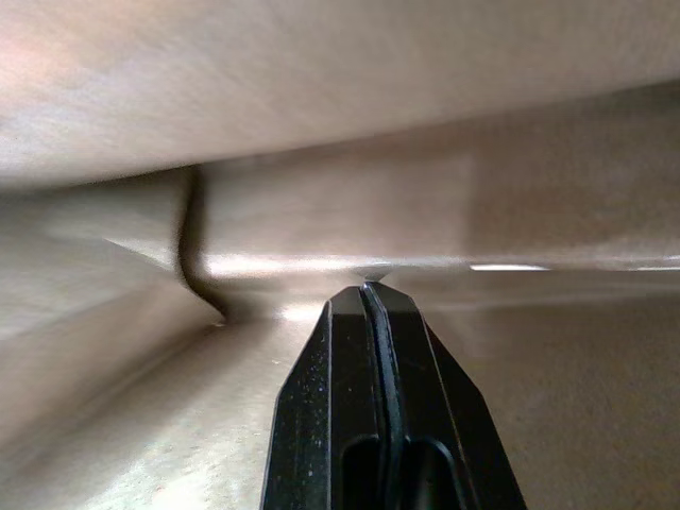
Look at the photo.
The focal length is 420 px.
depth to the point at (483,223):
8.9 cm.
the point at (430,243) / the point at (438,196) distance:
1.1 cm.
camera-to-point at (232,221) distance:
11.7 cm.
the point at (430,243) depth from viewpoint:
9.4 cm.
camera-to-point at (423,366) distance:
6.7 cm.
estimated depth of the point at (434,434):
5.7 cm.
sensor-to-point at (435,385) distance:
6.4 cm.
